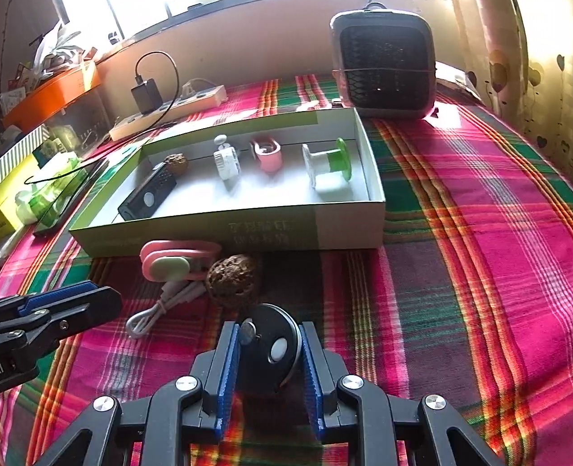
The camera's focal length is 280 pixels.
depth at the surface at (497, 308): 0.118 m
the surface at (177, 140) vs the surface at (380, 281) nearer: the surface at (380, 281)
the surface at (341, 126) camera depth: 0.253 m
the surface at (357, 281)–the surface at (80, 209) distance: 0.349 m
the surface at (290, 145) camera range: 0.273 m
the surface at (357, 281) or the surface at (80, 209) in front: the surface at (357, 281)
the surface at (380, 281) / the surface at (290, 145) distance: 0.177 m
